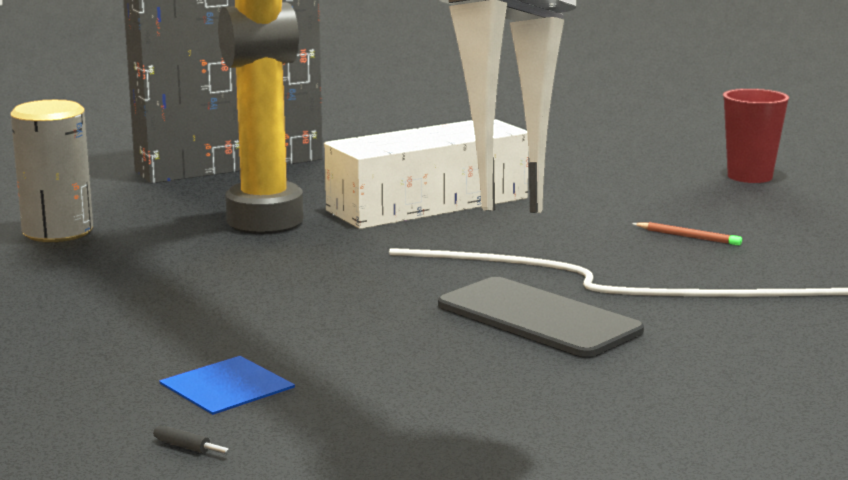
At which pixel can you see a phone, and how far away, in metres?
(542, 316), 1.135 metres

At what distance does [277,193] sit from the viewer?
1.365m

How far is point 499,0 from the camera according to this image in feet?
2.776

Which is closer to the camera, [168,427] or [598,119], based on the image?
[168,427]

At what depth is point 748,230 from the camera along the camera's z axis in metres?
1.369

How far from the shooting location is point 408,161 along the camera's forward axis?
54.39 inches

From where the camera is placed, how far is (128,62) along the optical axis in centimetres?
152.5

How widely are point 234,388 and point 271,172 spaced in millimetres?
376

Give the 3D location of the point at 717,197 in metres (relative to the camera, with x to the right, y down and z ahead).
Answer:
(0.302, -0.044, 1.473)

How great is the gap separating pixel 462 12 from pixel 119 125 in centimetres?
100.6

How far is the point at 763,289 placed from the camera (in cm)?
121.6

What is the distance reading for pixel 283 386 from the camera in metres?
1.023

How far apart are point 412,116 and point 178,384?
0.841m

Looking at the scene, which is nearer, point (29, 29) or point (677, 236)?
point (677, 236)

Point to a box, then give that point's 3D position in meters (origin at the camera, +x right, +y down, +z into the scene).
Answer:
[420,173], at (-0.003, -0.065, 1.393)

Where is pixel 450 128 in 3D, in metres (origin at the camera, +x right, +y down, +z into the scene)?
(0.027, -0.114, 1.461)

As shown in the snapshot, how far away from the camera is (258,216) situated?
135.0 cm

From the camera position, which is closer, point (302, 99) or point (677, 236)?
point (677, 236)

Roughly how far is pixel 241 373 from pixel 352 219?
14.33 inches
